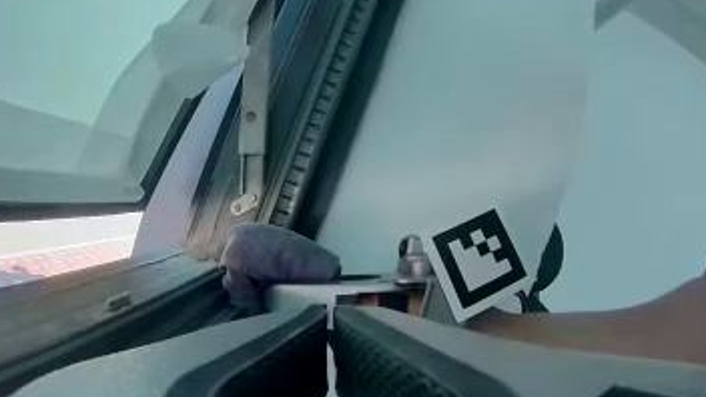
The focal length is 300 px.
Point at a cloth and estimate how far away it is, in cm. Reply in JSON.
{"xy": [279, 249], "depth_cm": 22.3}
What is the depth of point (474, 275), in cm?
17.4
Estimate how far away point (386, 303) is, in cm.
19.4
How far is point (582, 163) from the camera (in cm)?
35.4
